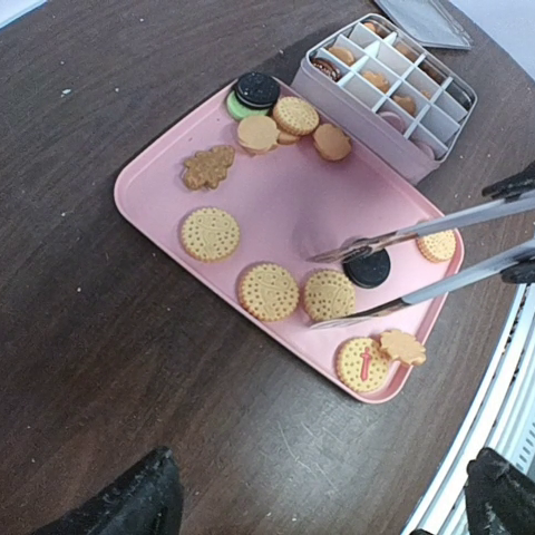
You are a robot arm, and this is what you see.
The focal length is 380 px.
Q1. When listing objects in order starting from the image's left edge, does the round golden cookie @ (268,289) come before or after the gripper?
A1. Before

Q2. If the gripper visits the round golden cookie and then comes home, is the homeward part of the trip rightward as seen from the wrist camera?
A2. Yes

